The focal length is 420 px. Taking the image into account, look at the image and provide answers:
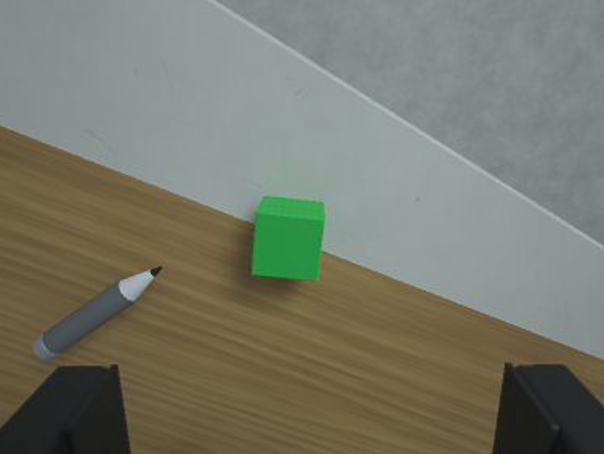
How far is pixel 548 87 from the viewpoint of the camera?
40.59 inches

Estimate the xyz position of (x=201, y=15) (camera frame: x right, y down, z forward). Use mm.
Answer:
(-46, -97, 191)

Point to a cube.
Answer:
[287, 238]

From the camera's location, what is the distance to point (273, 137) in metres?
0.21

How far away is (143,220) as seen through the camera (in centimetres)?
22.2

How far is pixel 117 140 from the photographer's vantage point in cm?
20.9

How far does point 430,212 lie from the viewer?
0.22 m

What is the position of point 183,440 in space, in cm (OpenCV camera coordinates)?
(-7.4, 13.2, 26.5)

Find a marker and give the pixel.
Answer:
(92, 315)

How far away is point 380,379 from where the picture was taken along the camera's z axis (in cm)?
24.8

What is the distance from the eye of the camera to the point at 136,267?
0.23 m

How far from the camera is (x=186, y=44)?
0.20 m
